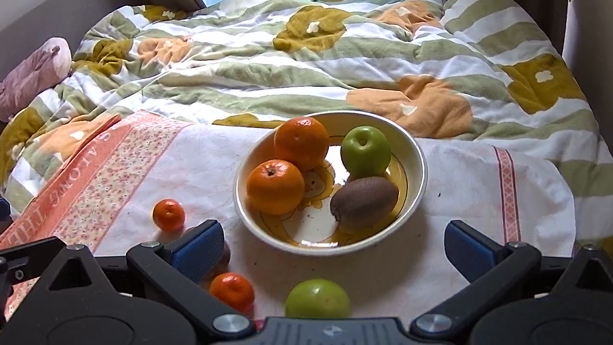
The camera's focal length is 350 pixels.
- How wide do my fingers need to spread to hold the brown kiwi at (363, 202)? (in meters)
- 0.062 meters
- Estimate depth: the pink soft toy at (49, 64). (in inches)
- 36.8 inches, roughly.
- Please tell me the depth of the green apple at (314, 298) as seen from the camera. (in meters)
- It's roughly 0.235 meters from the lens.
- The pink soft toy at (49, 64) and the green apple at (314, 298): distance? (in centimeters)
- Approximately 130.0 centimeters.
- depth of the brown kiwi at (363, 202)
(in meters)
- The brown kiwi at (363, 202) sits about 0.308 meters away.
